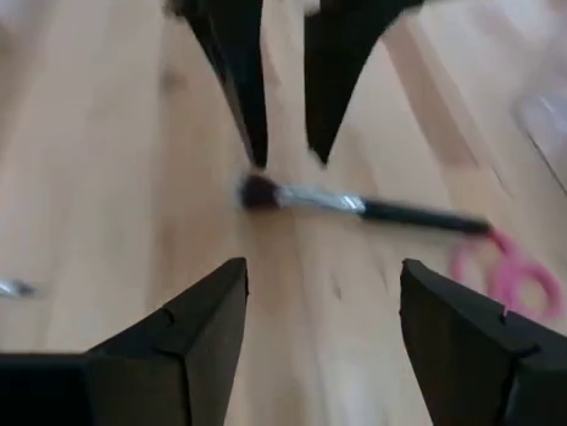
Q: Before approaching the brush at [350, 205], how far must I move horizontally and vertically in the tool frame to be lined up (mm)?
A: right by 28 / down by 24
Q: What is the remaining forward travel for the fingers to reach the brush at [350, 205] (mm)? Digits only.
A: 119
